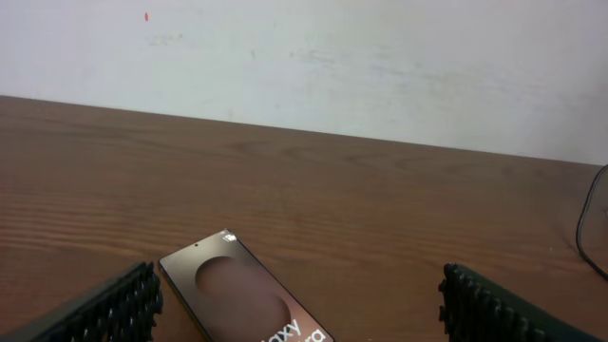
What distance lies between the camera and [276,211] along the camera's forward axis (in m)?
0.389

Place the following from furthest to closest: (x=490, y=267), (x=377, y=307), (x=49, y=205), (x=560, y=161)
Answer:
1. (x=560, y=161)
2. (x=490, y=267)
3. (x=49, y=205)
4. (x=377, y=307)

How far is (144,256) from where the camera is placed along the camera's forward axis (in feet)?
0.971

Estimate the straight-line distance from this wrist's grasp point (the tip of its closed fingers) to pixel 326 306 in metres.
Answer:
0.210

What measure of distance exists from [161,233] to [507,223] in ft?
1.547

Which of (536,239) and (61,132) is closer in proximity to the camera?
(536,239)

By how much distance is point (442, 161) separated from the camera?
0.613 m

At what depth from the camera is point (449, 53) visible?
58.5 cm

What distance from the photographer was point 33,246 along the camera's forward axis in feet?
0.934

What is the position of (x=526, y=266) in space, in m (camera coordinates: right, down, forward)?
(0.272, 0.118, 0.378)

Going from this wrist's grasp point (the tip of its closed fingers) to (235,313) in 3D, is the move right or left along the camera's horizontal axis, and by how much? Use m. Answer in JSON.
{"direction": "left", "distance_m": 0.059}

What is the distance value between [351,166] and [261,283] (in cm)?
29.0

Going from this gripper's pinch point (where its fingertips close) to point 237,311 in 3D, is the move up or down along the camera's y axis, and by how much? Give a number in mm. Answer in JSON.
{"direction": "down", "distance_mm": 84}

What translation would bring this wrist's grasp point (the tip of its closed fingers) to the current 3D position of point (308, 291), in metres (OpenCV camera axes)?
(0.002, 0.081, 0.200)

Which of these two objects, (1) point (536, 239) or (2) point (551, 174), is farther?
(2) point (551, 174)

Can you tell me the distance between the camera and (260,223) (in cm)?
36.5

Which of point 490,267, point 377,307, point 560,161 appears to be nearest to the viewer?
point 377,307

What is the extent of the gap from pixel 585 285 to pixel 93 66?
79.2 centimetres

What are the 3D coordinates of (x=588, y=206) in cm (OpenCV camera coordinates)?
(50.7, 6.3, 55.0)

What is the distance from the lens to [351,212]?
0.415 m

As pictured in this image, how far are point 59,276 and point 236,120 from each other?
39.6cm

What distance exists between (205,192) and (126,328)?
33.0cm

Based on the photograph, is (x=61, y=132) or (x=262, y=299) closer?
(x=262, y=299)

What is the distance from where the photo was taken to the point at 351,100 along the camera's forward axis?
0.609 metres

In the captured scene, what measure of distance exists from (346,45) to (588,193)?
554 millimetres

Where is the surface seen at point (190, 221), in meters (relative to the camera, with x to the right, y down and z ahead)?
(-0.131, 0.057, 0.347)

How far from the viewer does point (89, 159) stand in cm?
41.6
